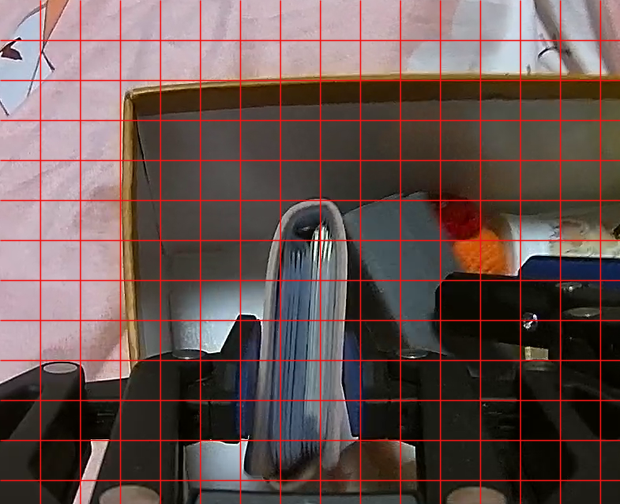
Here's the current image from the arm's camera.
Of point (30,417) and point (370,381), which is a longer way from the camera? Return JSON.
{"estimate": "point (370,381)"}

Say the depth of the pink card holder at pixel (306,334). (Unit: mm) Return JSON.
{"estimate_mm": 116}

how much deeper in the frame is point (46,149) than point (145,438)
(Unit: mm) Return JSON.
{"estimate_mm": 185}

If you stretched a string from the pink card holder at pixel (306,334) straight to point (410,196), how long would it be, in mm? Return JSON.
{"estimate_mm": 123}

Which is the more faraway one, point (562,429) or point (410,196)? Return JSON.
{"estimate": "point (410,196)"}

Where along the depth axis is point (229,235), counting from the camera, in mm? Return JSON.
{"estimate_mm": 252}

